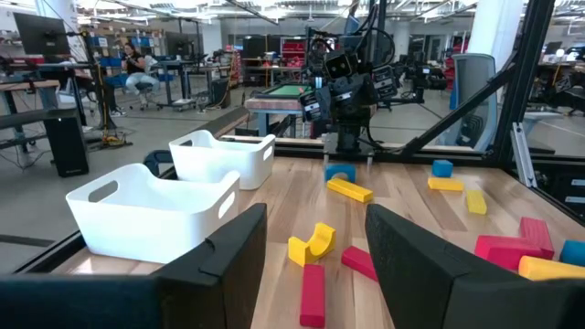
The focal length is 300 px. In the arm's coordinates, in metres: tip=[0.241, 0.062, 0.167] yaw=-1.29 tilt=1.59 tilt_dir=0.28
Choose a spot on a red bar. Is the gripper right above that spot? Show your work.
Red bar: at (533, 227)
Going straight down, the gripper lands: below the image
Error right in the image: about 0.314 m
Error up in the image: about 0.255 m
Image right, in the arm's axes = (cos(yaw), sin(yaw)) = (cos(-1.29), sin(-1.29)) = (0.277, -0.961)
Image up, in the arm's axes = (-sin(yaw), cos(yaw)) = (0.961, 0.277)
Move = error right * image right + error up * image up = 0.314 * (0.277, -0.961) + 0.255 * (0.961, 0.277) = (0.332, -0.231) m
New position = tip + move = (0.241, 0.062) + (0.332, -0.231) = (0.573, -0.169) m
Distance to move = sqrt(0.332^2 + (-0.231)^2) = 0.404 m
Lined up (within 0.02 m)? 0.404 >= 0.02, so no
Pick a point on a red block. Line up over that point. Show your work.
Red block: at (356, 259)
Going straight down, the gripper lands: below the image
Error right in the image: about 0.065 m
Error up in the image: about 0.207 m
Image right, in the arm's axes = (cos(yaw), sin(yaw)) = (cos(-1.29), sin(-1.29)) = (0.277, -0.961)
Image up, in the arm's axes = (-sin(yaw), cos(yaw)) = (0.961, 0.277)
Move = error right * image right + error up * image up = 0.065 * (0.277, -0.961) + 0.207 * (0.961, 0.277) = (0.217, -0.005) m
New position = tip + move = (0.241, 0.062) + (0.217, -0.005) = (0.458, 0.057) m
Distance to move = sqrt(0.217^2 + (-0.005)^2) = 0.217 m
Lined up to begin with (within 0.02 m)? 0.217 >= 0.02, so no
